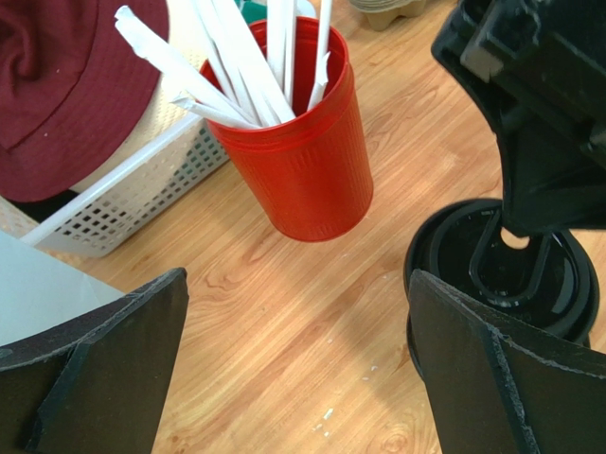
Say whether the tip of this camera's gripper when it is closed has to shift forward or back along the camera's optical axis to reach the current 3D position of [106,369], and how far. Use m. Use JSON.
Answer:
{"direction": "back", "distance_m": 0.062}

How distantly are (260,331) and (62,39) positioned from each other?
27.2 cm

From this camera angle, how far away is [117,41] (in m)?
0.317

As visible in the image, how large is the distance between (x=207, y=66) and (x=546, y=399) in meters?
0.285

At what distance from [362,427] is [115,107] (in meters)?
0.309

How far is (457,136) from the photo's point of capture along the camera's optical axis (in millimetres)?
388

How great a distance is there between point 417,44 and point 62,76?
1.165 feet

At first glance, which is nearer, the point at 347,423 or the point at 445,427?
the point at 445,427

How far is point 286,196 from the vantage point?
0.308 metres

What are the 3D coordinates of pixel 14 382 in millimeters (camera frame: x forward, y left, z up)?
(59, 42, -23)

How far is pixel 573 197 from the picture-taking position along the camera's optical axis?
0.161 metres

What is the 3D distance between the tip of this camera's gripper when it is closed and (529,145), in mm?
100

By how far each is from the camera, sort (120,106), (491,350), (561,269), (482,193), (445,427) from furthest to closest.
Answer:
(482,193), (120,106), (561,269), (445,427), (491,350)

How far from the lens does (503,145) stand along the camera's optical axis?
14.9 centimetres

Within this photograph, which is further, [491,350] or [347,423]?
[347,423]

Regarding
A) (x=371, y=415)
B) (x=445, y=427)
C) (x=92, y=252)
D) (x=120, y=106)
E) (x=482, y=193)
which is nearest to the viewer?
(x=445, y=427)

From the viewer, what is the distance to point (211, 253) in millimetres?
395

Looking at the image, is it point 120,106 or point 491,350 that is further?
point 120,106

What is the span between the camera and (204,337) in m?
0.356

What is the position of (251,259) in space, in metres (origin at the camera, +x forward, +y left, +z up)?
(0.381, 0.048, -0.031)

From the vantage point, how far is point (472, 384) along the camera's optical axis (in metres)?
0.095

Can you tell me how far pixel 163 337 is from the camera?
4.83 inches

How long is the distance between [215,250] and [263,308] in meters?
0.081

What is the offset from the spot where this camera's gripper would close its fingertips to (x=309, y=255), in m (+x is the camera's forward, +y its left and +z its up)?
(0.219, -0.008, -0.006)

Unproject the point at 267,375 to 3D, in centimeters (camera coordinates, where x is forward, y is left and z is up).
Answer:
(32.7, 2.9, -12.0)

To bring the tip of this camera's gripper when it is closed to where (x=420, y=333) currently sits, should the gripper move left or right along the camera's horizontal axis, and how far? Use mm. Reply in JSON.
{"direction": "right", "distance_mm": 41}

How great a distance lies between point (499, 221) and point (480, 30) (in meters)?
0.121
